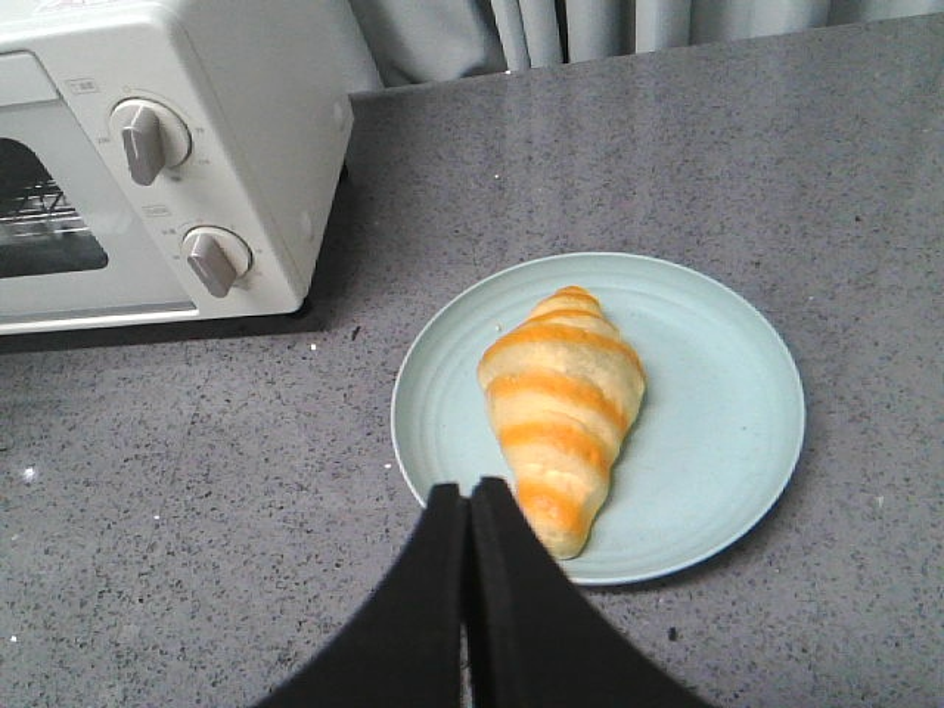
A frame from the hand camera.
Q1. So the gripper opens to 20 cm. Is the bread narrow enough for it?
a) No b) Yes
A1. b

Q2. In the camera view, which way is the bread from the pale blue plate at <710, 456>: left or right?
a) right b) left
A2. b

